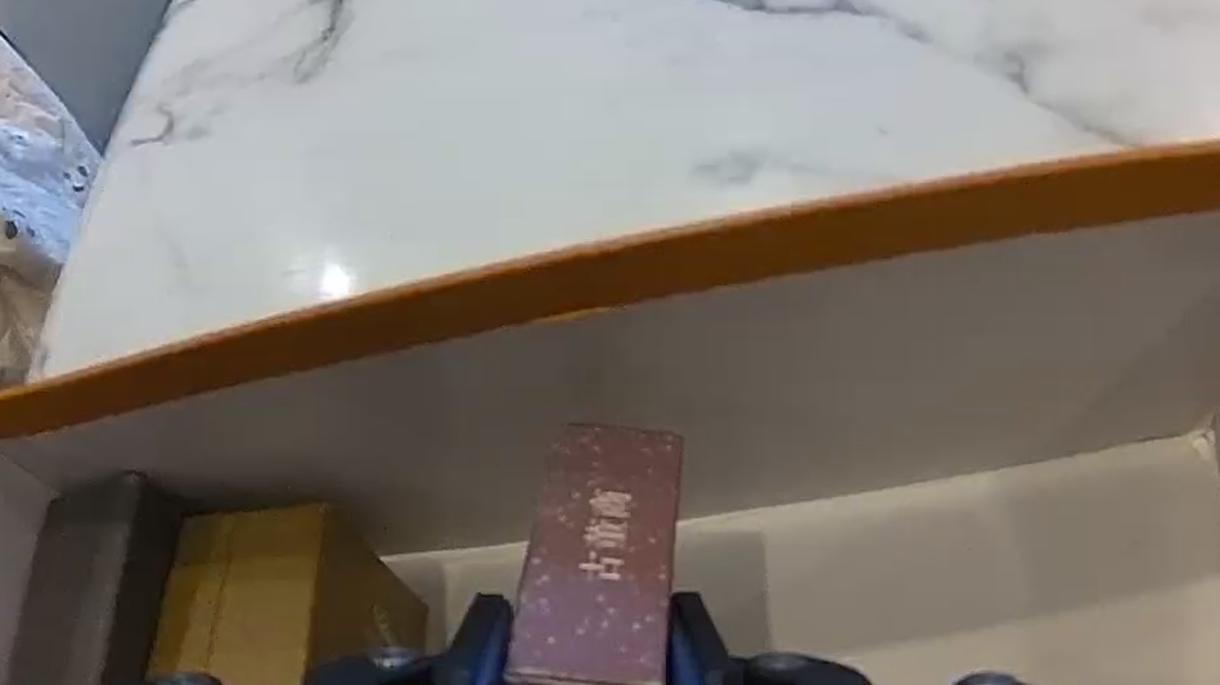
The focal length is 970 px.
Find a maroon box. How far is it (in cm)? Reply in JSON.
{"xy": [586, 662], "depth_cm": 11.0}
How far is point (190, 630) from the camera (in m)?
0.199
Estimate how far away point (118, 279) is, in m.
0.371
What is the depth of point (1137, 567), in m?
0.205
